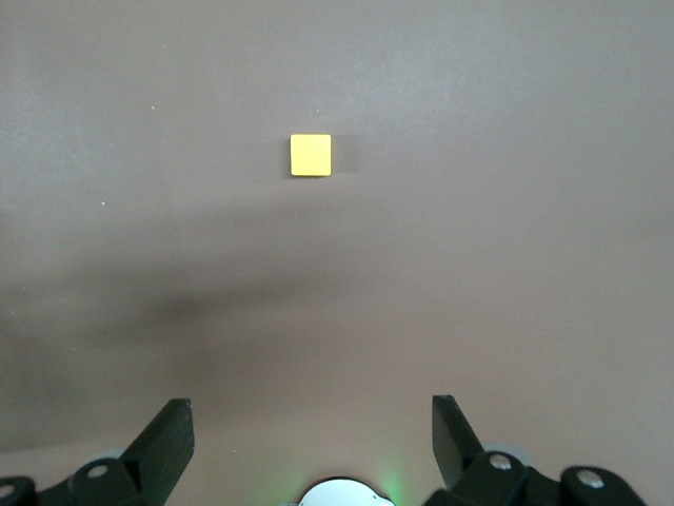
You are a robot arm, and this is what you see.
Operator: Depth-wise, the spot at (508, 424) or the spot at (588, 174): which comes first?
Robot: The spot at (588, 174), it seems.
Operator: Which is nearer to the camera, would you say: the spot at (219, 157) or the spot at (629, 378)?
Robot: It looks like the spot at (219, 157) is nearer.
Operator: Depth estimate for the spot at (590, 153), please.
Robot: It's about 0.551 metres away.
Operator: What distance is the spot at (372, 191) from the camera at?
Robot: Roughly 0.564 metres.
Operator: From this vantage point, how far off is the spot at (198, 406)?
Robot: Close to 0.646 metres.
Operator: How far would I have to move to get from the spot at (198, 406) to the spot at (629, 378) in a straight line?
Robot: Around 0.687 metres, point to point.
